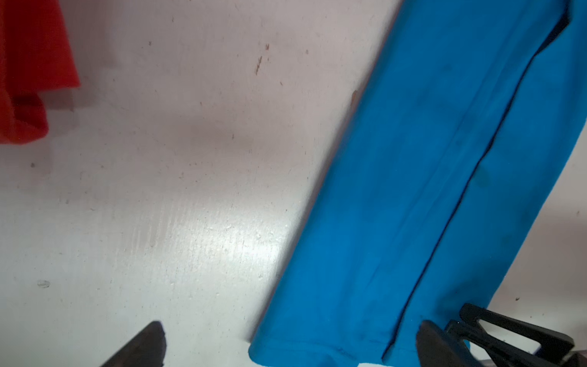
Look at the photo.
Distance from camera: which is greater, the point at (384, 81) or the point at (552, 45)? point at (552, 45)
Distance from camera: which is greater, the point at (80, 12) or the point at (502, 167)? point at (502, 167)
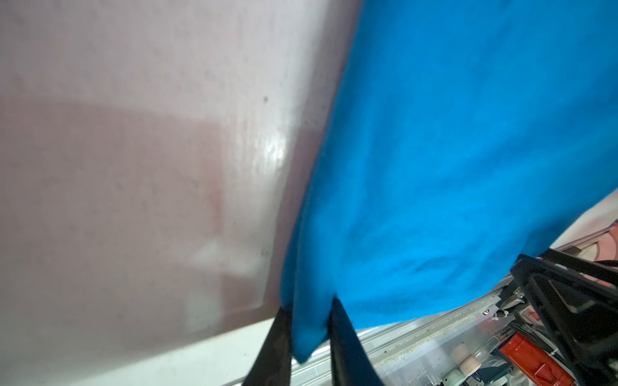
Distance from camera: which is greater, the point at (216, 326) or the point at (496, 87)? point at (216, 326)
